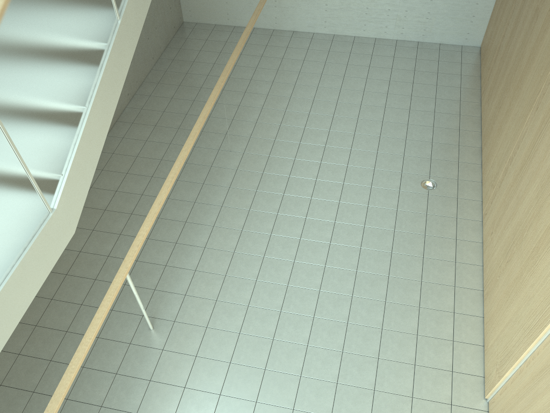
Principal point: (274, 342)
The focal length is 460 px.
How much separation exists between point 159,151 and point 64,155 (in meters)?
3.14

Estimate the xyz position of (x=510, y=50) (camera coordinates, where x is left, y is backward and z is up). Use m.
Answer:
(-2.62, -5.07, 3.25)

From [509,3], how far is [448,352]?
4590 millimetres

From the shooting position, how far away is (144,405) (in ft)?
12.8

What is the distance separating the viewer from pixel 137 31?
3.36m

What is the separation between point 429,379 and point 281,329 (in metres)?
1.39

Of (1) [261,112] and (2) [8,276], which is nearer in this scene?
(2) [8,276]

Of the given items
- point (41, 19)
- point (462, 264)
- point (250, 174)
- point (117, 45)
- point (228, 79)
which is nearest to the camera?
point (41, 19)

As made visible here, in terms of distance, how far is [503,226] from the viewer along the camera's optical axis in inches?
165

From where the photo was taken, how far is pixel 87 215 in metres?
5.15

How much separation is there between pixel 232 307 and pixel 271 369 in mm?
786

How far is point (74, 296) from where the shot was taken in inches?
179

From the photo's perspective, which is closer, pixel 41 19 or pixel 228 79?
pixel 41 19

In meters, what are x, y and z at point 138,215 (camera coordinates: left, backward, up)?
(1.54, -5.13, 1.43)

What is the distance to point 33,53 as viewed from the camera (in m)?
2.44

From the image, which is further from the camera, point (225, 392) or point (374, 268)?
point (374, 268)

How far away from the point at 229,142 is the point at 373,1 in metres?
3.28

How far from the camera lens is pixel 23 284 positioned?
2.66 meters

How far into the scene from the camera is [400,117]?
19.6 ft

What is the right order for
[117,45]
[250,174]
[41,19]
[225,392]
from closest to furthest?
[41,19]
[117,45]
[225,392]
[250,174]

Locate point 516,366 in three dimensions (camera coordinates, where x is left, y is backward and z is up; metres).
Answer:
(-1.78, -3.36, -0.17)

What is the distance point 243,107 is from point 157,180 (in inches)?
69.1

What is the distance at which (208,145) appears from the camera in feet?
18.9
